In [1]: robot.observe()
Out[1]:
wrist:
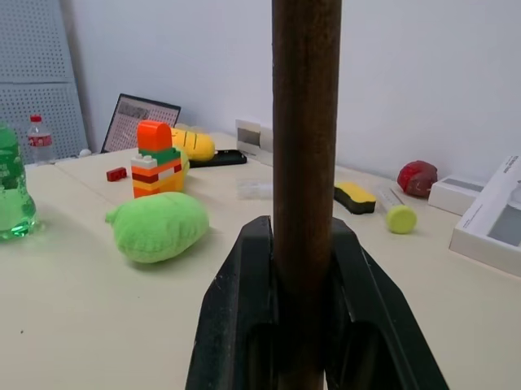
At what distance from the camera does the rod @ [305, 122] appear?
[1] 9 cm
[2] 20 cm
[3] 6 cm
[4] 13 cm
3
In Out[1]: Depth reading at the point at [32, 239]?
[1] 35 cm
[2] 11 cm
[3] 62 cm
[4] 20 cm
1
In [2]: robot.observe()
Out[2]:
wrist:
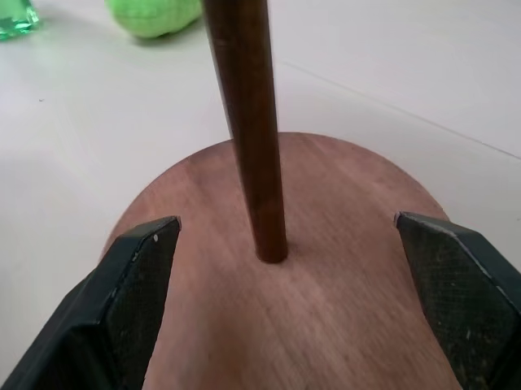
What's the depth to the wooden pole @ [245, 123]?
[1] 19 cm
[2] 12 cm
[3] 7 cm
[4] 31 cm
3
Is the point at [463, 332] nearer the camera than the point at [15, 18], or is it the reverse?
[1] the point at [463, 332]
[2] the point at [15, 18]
1
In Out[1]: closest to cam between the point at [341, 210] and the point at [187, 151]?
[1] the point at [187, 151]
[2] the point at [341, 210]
2
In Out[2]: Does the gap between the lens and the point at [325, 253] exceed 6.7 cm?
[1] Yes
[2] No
1
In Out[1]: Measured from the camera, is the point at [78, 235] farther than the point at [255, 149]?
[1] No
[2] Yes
1
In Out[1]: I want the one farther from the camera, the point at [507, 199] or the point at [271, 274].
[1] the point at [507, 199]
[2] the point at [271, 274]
1
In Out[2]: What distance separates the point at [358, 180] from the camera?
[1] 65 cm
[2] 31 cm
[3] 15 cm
3
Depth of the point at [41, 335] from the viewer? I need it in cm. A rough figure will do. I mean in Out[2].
6 cm
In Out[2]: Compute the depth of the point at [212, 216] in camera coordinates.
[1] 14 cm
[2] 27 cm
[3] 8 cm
1
